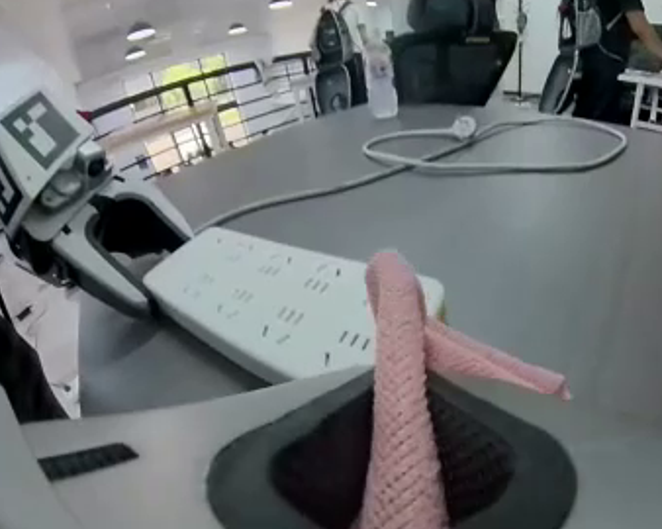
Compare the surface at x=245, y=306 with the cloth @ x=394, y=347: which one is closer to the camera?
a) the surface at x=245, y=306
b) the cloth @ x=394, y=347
b)
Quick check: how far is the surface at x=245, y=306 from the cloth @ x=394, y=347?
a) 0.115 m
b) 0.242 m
a)
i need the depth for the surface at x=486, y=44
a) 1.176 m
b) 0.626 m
b)
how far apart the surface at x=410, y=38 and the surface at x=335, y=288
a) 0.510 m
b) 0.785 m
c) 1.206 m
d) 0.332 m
b)
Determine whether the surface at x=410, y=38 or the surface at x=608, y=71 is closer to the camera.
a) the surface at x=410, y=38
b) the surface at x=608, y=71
a)
